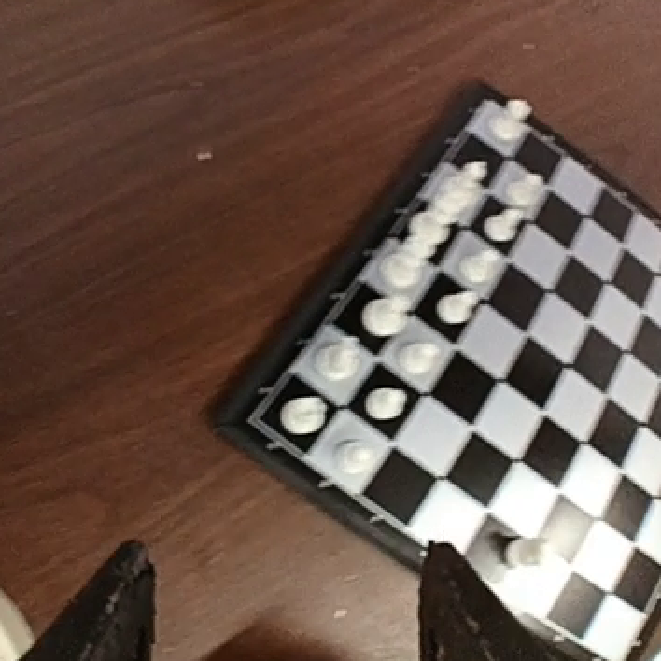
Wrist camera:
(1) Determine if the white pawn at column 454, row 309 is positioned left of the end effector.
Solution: no
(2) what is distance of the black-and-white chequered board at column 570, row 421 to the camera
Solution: Close to 316 mm.
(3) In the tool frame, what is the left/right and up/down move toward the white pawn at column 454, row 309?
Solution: You'd move 90 mm right and 80 mm down.
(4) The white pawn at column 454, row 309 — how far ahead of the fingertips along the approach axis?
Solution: Close to 226 mm.
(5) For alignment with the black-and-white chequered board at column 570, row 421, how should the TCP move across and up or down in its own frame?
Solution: Move 157 mm right and 131 mm down.
